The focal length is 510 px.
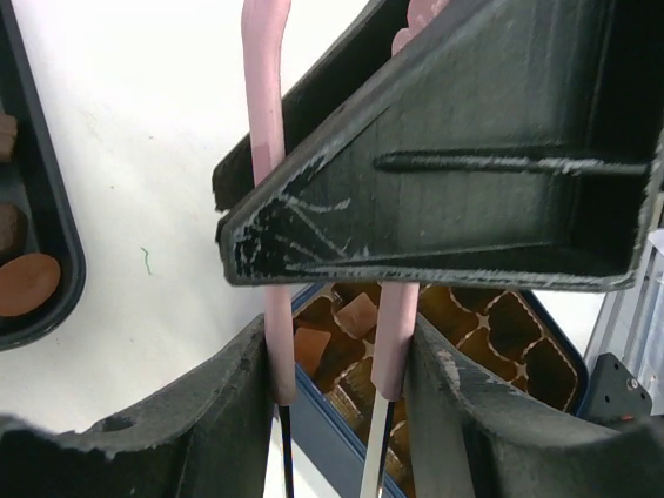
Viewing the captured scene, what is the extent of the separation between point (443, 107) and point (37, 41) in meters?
0.314

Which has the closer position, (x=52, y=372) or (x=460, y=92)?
(x=460, y=92)

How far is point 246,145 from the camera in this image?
139 mm

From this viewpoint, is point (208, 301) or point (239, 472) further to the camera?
point (208, 301)

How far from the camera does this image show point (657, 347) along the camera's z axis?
51.2 centimetres

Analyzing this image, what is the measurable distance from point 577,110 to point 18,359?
259mm

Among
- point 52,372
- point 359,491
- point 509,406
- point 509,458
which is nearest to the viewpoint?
point 509,458

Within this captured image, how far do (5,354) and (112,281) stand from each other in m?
0.061

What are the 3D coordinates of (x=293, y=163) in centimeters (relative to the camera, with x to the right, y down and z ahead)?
(-0.7, -1.5, 9.3)

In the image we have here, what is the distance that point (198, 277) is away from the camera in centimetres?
30.5

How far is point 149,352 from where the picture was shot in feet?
0.901

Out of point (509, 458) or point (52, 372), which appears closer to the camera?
point (509, 458)

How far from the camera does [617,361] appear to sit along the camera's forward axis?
46.1cm

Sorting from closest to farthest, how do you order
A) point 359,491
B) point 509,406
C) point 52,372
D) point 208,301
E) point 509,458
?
point 509,458 → point 509,406 → point 52,372 → point 359,491 → point 208,301

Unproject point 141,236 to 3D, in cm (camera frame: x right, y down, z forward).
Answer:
(-11.0, -0.7, 29.8)

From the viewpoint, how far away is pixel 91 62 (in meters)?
0.326

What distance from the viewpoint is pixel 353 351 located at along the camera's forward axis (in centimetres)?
28.9

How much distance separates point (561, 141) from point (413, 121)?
3.2cm

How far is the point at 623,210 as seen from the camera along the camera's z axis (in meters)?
0.096

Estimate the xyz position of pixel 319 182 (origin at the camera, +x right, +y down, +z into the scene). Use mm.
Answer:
(-2, -12, 94)

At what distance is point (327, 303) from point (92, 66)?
0.698ft

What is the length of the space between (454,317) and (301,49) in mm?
253

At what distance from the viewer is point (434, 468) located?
91 millimetres
